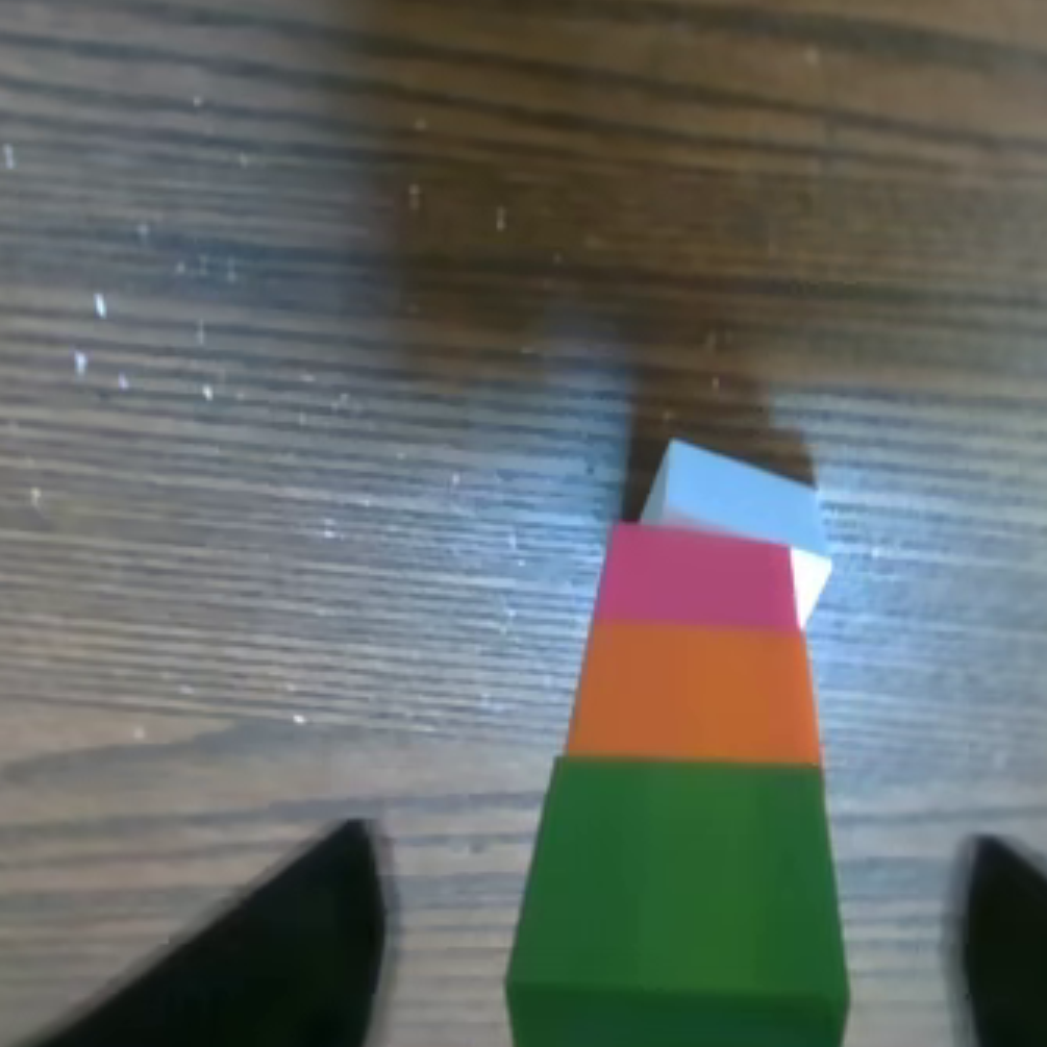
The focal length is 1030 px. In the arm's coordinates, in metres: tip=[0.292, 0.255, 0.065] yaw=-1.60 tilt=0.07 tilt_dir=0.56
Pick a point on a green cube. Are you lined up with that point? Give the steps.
Green cube: at (676, 886)
Going straight down, the gripper lands at: (667, 881)
Error right in the picture ≈ 0.001 m
Error up in the picture ≈ 0.010 m
Picture right, in the arm's axes = (cos(yaw), sin(yaw)) = (cos(-1.60), sin(-1.60)) = (-0.029, -1.000)
Picture up, in the arm's axes = (-sin(yaw), cos(yaw)) = (1.000, -0.029)
Move = error right · picture right + error up · picture up = 0.001 · (-0.029, -1.000) + 0.010 · (1.000, -0.029) = (0.010, -0.001) m
New position = tip + move = (0.292, 0.255) + (0.010, -0.001) = (0.302, 0.254) m
Distance to move = √(0.010² + (-0.001)²) = 0.010 m
Lined up (within 0.02 m)? 0.010 < 0.02, so yes
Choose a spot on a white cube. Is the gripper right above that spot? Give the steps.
White cube: at (739, 495)
Going straight down, the gripper lands at: (667, 881)
Error right in the picture ≈ 0.007 m
Error up in the picture ≈ 0.013 m
Picture right, in the arm's axes = (cos(yaw), sin(yaw)) = (cos(-1.60), sin(-1.60)) = (-0.029, -1.000)
Picture up, in the arm's axes = (-sin(yaw), cos(yaw)) = (1.000, -0.029)
Move = error right · picture right + error up · picture up = 0.007 · (-0.029, -1.000) + 0.013 · (1.000, -0.029) = (0.013, -0.007) m
New position = tip + move = (0.292, 0.255) + (0.013, -0.007) = (0.305, 0.248) m
Distance to move = √(0.013² + (-0.007)²) = 0.015 m
Lined up (within 0.02 m)? 0.015 < 0.02, so yes
